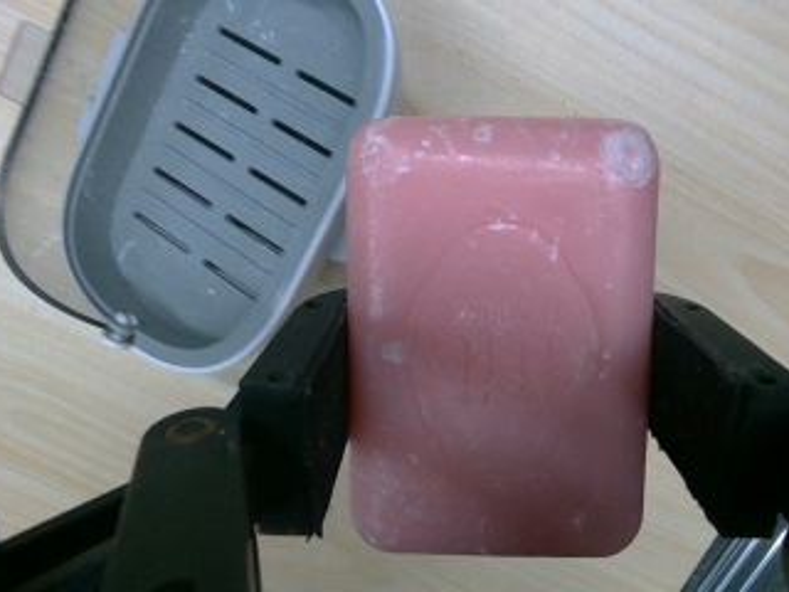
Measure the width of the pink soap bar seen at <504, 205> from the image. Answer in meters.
0.046 m.
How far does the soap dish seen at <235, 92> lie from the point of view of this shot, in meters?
0.169 m.
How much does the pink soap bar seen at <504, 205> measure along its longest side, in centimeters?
6.8 cm.
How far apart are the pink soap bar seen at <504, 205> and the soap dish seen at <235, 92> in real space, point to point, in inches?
5.1 in.
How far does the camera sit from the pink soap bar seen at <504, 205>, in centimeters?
7.8 cm.
